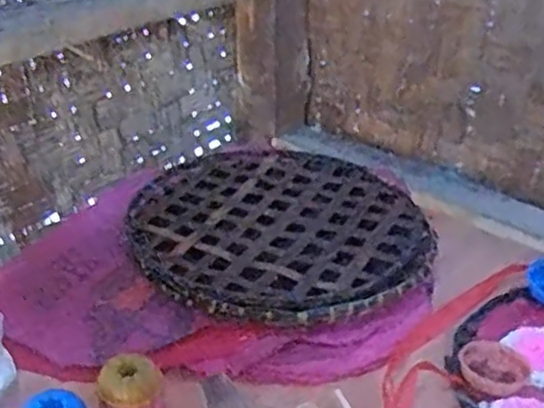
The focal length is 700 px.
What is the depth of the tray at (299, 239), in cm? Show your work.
Edge pixels: (125, 237), (437, 237)
Physical size ≈ 37.3 cm
Size in the image = 437 − 125 = 312 px
Distance from the camera = focal length × physical size / size in the image = 700 × 37.3 / 312 = 83.7 cm
